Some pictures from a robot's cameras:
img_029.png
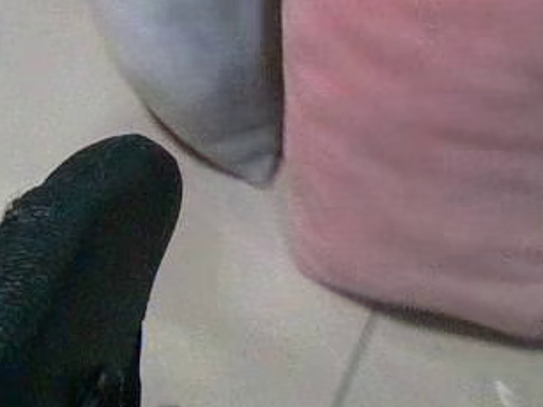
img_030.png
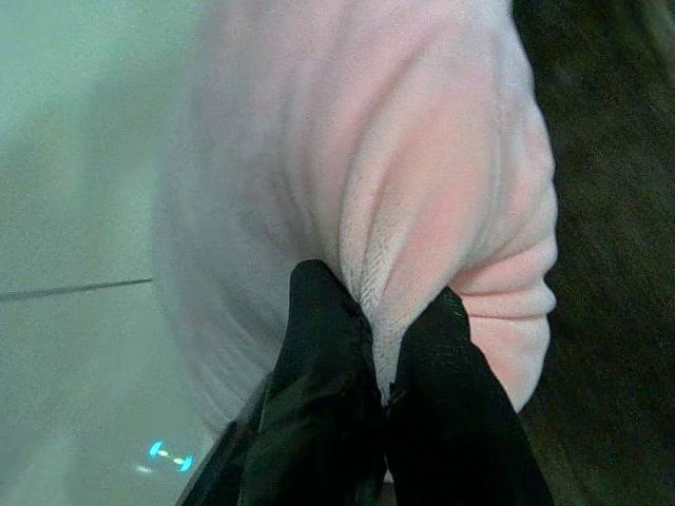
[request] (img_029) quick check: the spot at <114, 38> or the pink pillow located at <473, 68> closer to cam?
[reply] the pink pillow located at <473, 68>
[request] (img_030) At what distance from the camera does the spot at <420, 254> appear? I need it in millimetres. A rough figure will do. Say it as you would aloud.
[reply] sixty-eight millimetres
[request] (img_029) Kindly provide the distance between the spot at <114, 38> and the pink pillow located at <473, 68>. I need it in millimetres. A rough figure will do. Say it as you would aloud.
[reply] three hundred sixteen millimetres
